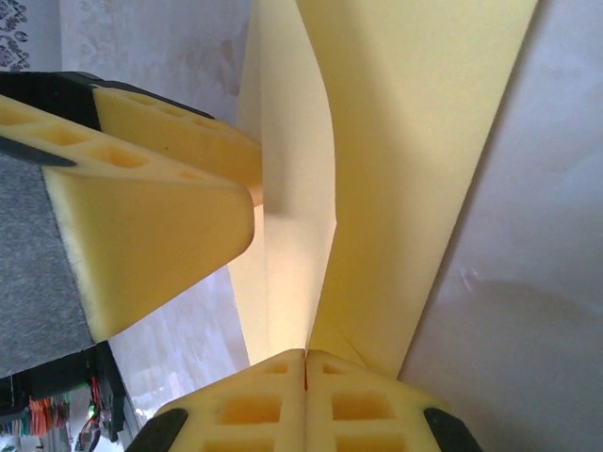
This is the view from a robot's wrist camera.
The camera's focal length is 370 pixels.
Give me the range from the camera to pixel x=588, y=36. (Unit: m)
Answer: Estimated at 0.056m.
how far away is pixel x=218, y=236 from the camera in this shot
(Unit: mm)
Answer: Pixel x=218, y=236 sits about 81mm away.
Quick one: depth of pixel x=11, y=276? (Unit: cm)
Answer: Depth: 6.6cm.
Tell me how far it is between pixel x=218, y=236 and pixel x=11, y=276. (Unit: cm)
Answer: roughly 3.8cm
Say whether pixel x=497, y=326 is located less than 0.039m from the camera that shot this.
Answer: No
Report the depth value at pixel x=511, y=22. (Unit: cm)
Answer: I'd estimate 6.4cm.
